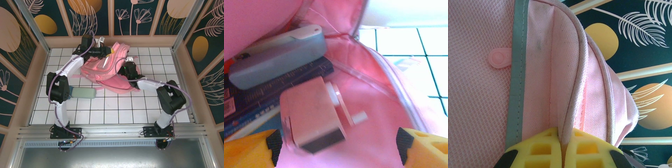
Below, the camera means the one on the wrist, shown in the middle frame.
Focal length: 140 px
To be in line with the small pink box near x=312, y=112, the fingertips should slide 2.8 centimetres left.
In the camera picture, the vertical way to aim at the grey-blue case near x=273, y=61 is up.
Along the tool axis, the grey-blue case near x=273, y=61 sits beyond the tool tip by 12.3 centimetres.
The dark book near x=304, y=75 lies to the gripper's left.
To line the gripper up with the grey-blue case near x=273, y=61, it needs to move 9.2 centimetres left.
